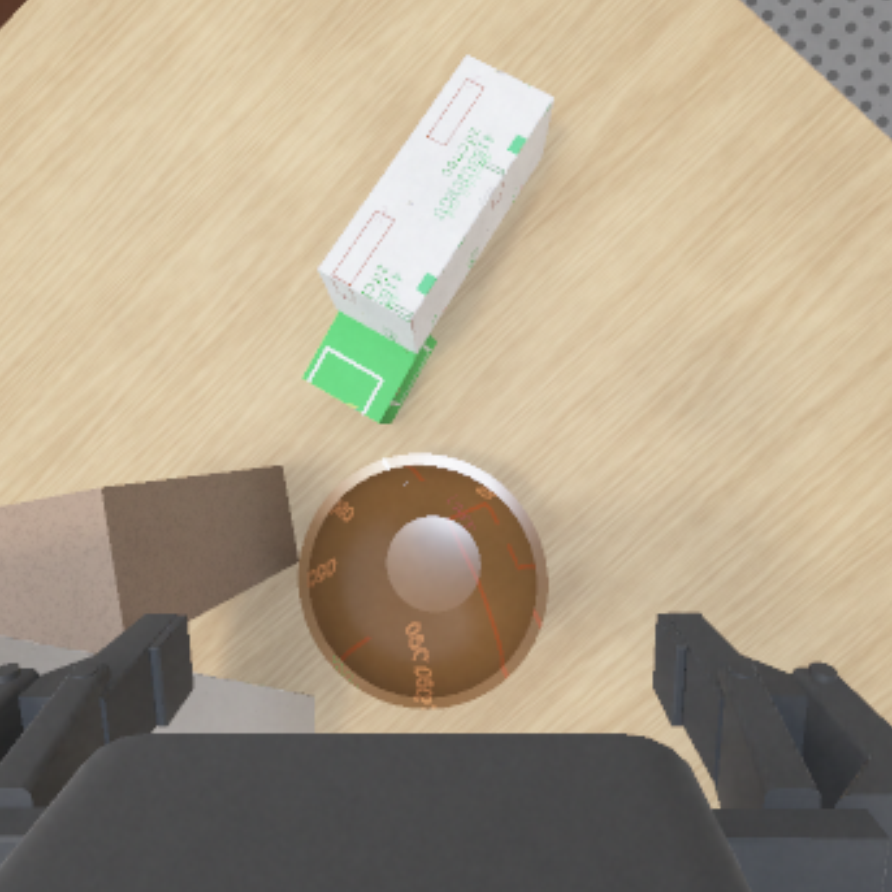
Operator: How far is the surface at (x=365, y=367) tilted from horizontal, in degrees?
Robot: 0°
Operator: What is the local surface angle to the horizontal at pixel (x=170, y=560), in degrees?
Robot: 90°
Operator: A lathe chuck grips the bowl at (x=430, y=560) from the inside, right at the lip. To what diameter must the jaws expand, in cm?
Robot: 10.1 centimeters
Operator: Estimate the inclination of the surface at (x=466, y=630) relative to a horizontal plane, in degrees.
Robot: 40°
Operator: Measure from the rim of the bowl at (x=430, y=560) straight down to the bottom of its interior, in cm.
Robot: 3.5 centimeters
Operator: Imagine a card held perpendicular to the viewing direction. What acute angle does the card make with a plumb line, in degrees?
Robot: 82°
